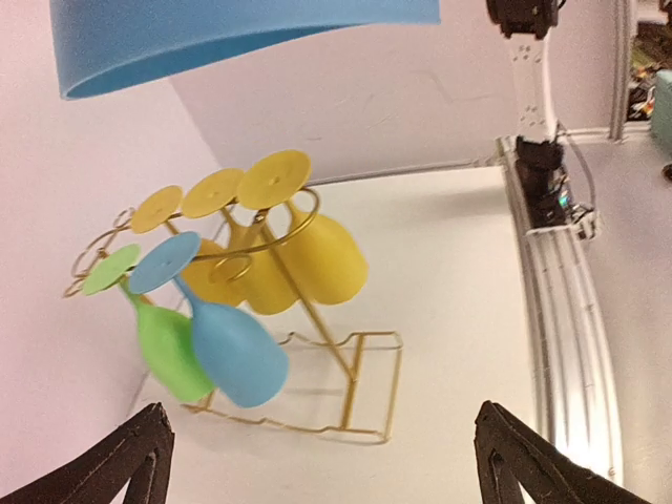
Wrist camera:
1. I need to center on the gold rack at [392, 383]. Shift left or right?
Right for the gold rack at [392, 383].
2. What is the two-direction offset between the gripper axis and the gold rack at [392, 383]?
The gripper should go 3.7 inches to the right and 11.9 inches down.
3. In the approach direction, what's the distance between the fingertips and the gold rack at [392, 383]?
11.6 inches or so.
